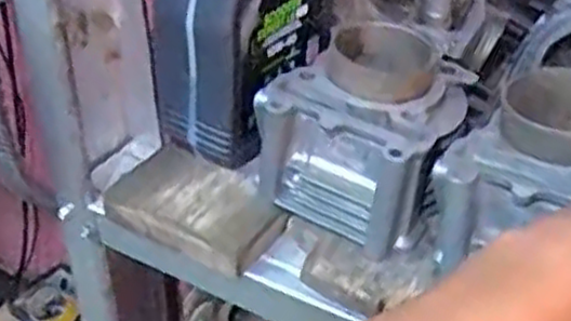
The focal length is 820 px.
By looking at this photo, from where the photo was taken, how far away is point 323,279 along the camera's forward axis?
45.9 centimetres

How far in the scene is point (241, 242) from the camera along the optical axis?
48.1 centimetres

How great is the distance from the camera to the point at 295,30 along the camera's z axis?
0.52m

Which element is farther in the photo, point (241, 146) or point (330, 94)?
point (241, 146)

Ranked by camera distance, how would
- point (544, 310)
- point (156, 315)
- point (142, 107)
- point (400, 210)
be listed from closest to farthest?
point (544, 310), point (400, 210), point (142, 107), point (156, 315)

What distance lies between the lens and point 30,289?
5.530 ft

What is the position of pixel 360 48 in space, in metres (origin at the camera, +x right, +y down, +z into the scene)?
(0.046, -0.069, 0.499)

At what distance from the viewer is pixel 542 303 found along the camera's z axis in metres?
0.32

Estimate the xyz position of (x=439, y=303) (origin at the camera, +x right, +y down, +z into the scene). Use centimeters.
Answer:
(6.2, 5.7, 33.2)

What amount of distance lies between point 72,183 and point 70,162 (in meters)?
0.02

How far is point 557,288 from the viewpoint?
0.32m

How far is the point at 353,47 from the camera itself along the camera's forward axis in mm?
494

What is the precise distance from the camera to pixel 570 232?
33.5cm

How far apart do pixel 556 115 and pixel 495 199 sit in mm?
82

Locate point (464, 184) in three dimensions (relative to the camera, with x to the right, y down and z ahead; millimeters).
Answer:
(90, 12, 413)

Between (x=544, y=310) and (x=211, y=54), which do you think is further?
(x=211, y=54)

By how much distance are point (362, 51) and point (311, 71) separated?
4.2 cm

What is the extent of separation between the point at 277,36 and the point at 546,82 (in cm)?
16.2

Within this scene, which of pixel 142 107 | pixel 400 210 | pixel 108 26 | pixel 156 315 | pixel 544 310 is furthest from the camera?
pixel 156 315

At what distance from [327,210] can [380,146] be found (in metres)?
0.06

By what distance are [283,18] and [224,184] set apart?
11.0cm

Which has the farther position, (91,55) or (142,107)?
(142,107)

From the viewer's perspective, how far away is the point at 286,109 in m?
0.46
